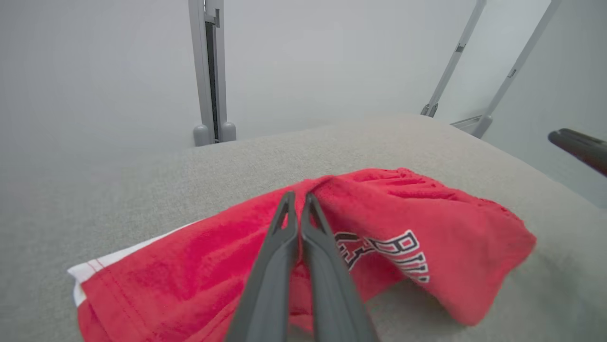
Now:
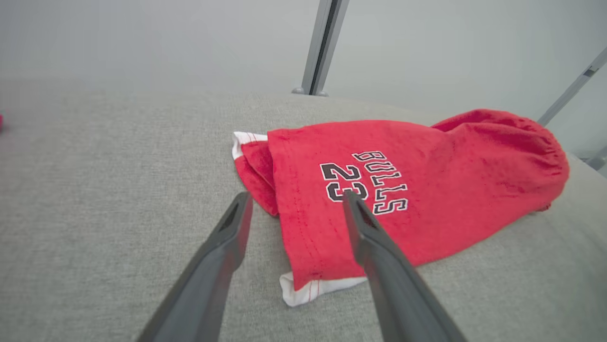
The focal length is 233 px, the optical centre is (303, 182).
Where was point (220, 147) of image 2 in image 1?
[61, 289]
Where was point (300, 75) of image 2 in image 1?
[197, 112]
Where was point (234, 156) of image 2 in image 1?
[77, 301]
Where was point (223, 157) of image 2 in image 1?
[64, 307]
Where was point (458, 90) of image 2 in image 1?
[359, 89]
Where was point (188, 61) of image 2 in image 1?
[51, 129]
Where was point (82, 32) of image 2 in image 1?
out of view
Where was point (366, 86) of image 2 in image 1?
[271, 106]
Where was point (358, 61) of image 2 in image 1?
[255, 85]
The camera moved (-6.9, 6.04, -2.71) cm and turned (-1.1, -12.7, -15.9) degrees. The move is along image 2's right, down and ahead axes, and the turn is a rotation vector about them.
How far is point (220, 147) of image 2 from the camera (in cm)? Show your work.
In image 1: (61, 289)
Lens distortion: too large to triangulate
Depth by eye ≈ 21.8 cm
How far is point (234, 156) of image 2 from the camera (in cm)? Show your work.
In image 1: (77, 301)
Lens distortion: too large to triangulate
Depth by eye ≈ 20.8 cm
